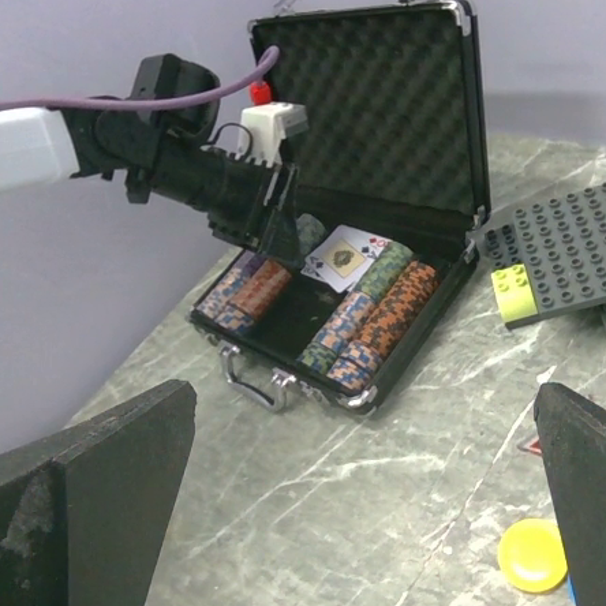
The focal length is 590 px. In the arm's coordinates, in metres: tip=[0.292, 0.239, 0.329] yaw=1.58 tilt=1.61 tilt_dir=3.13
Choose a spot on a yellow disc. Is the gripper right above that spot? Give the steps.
Yellow disc: at (532, 558)
Going straight down, the gripper lands: below the picture
Error right in the picture ≈ -0.017 m
Error up in the picture ≈ 0.069 m
Picture right, in the arm's axes = (cos(yaw), sin(yaw)) = (cos(1.58), sin(1.58)) = (-0.009, 1.000)
Picture up, in the arm's axes = (-sin(yaw), cos(yaw)) = (-1.000, -0.009)
Move = error right × picture right + error up × picture up = -0.017 × (-0.009, 1.000) + 0.069 × (-1.000, -0.009) = (-0.069, -0.018) m
New position = tip + move = (0.292, 0.239) + (-0.069, -0.018) = (0.223, 0.221) m
Length of the move = √((-0.069)² + (-0.018)²) = 0.071 m
Lined up (within 0.02 m)? 0.071 ≥ 0.02, so no
